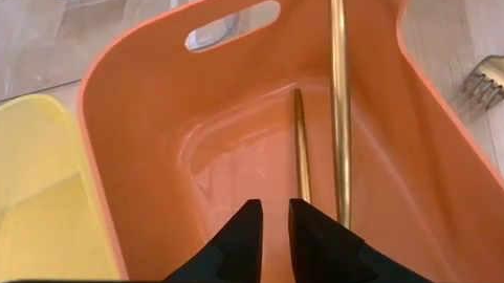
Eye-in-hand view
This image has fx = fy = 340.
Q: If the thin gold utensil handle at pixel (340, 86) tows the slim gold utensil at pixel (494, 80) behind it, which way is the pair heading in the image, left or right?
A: left
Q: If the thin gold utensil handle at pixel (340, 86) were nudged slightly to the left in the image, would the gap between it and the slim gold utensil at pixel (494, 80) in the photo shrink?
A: no
